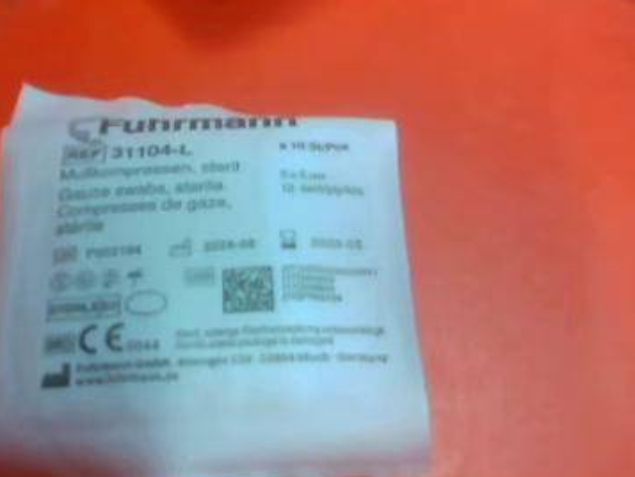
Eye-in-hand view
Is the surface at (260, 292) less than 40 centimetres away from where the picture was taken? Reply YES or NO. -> YES
